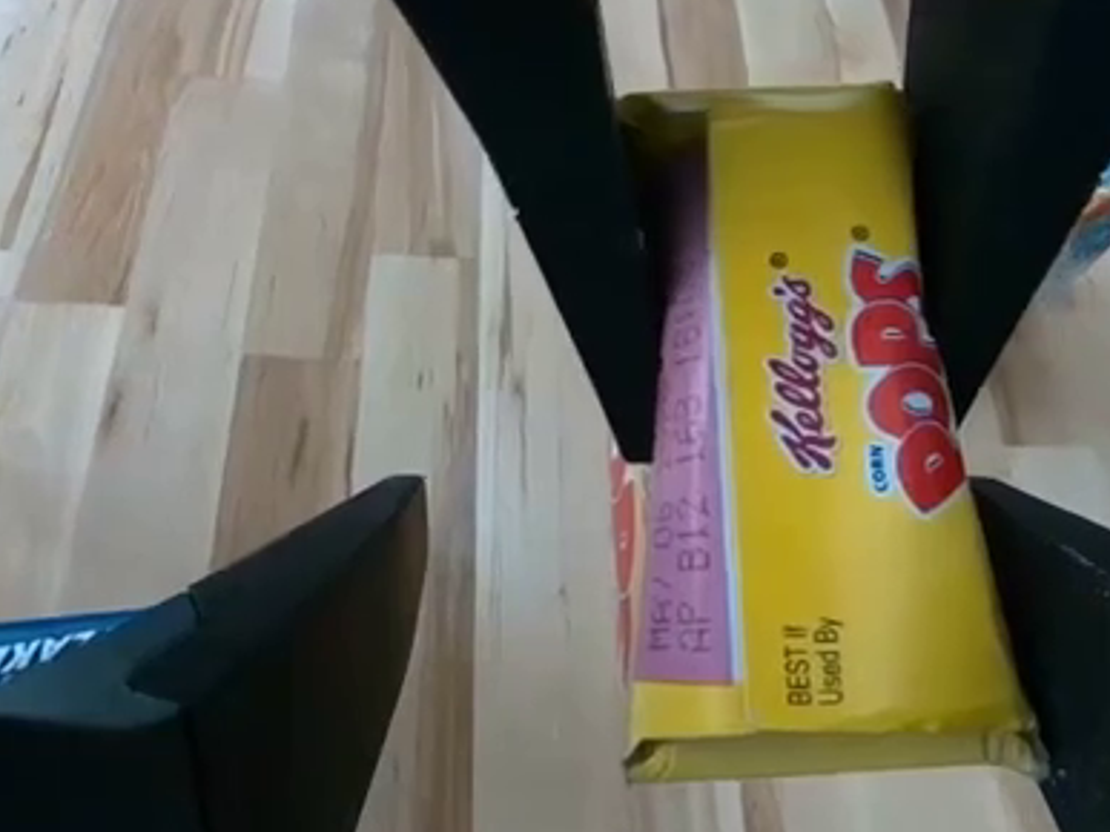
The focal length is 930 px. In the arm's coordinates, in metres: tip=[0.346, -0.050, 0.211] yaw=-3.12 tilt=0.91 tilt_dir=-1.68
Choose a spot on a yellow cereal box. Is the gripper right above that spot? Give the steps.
Yellow cereal box: at (818, 641)
Going straight down, the gripper lands at: (702, 522)
Error right in the image ≈ 0.004 m
Error up in the image ≈ -0.020 m
Image right, in the arm's axes = (cos(yaw), sin(yaw)) = (cos(-3.12), sin(-3.12)) = (-1.000, -0.022)
Image up, in the arm's axes = (-sin(yaw), cos(yaw)) = (0.022, -1.000)
Move = error right · image right + error up · image up = 0.004 · (-1.000, -0.022) + (-0.020) · (0.022, -1.000) = (-0.004, 0.020) m
Target = tip + move = (0.346, -0.050) + (-0.004, 0.020) = (0.342, -0.030) m
Length of the move = √((-0.004)² + 0.020²) = 0.02040 m
Lined up (within 0.02 m)? 0.02040 ≥ 0.02, so no
